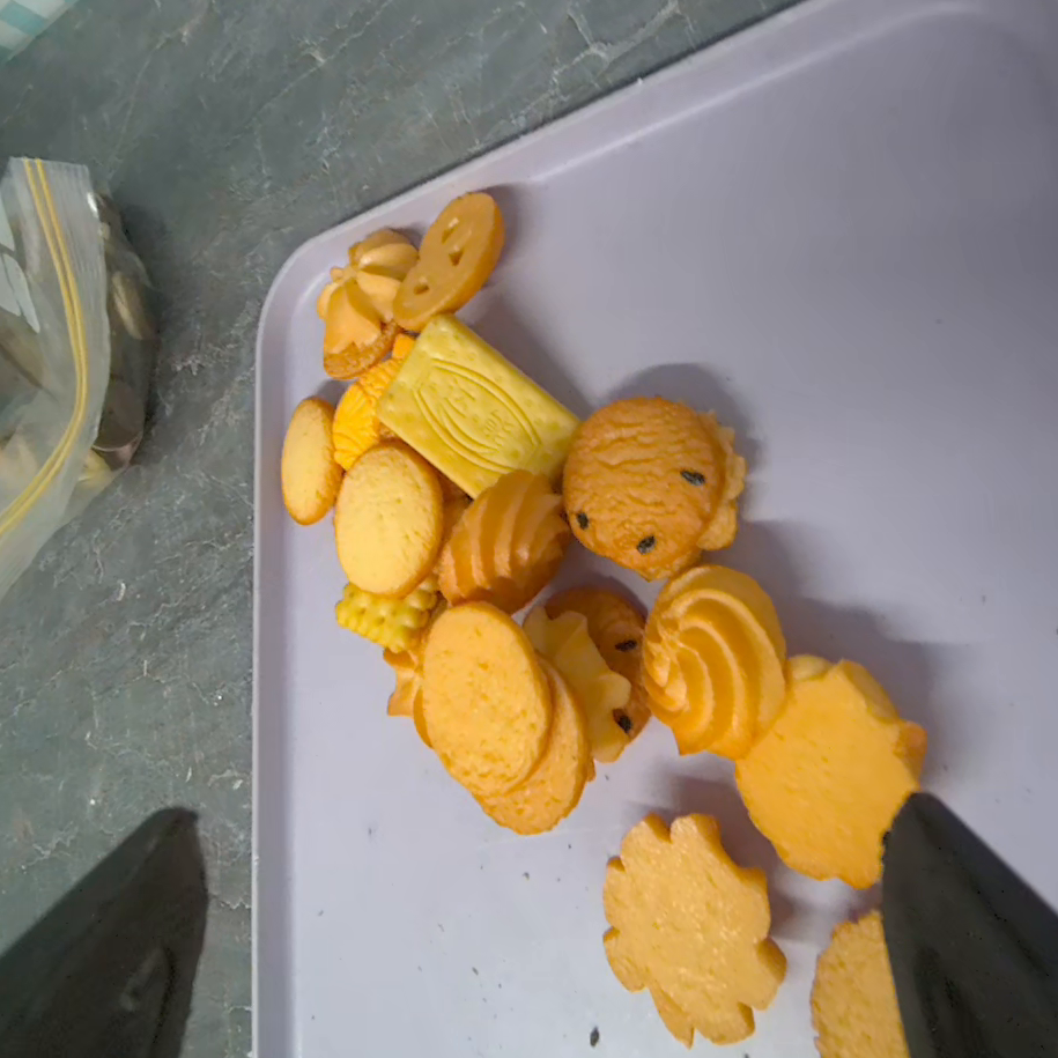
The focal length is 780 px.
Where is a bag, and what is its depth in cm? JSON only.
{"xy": [53, 340], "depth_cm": 29.9}
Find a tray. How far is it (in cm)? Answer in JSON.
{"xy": [831, 238], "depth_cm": 19.1}
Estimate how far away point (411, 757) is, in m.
0.250
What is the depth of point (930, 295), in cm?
17.6
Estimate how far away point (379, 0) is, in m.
0.309
